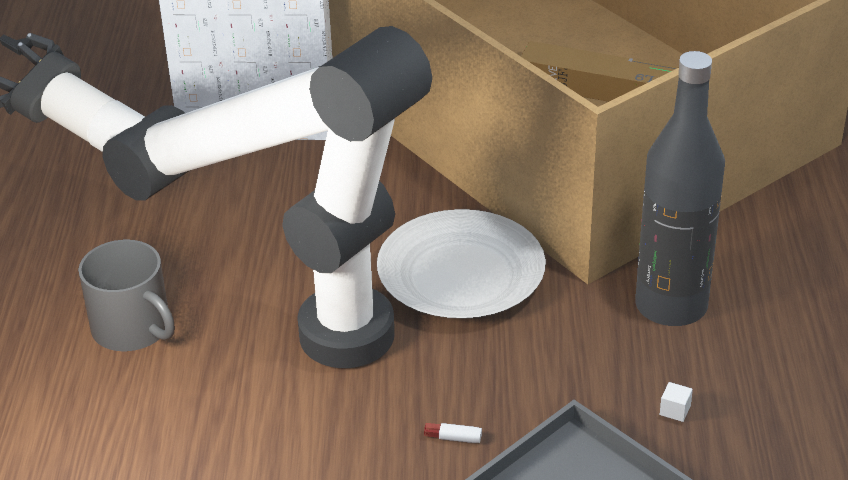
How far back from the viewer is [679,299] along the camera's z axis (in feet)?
5.47

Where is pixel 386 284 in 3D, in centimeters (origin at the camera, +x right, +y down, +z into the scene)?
(-3.9, 4.7, 171.7)

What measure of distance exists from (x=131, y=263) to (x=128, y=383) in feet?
0.45

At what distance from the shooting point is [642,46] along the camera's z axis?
82.55 inches

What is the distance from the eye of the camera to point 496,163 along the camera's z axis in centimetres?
179.4

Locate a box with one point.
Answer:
(593, 70)

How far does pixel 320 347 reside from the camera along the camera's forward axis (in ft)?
5.37

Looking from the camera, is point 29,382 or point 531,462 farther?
point 29,382

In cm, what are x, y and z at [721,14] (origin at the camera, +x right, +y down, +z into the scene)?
(36.2, -27.4, 199.2)

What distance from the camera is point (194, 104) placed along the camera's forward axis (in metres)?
1.93

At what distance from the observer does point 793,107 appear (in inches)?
71.76

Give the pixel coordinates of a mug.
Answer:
(130, 307)

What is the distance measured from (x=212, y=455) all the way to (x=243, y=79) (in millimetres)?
521

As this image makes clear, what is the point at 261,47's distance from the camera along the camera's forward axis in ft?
6.16

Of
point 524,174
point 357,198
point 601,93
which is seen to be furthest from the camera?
point 601,93

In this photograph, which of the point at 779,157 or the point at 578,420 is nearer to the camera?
the point at 578,420

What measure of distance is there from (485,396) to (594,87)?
0.53 metres

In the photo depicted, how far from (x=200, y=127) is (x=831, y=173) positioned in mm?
737

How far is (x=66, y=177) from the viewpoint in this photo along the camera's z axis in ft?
6.27
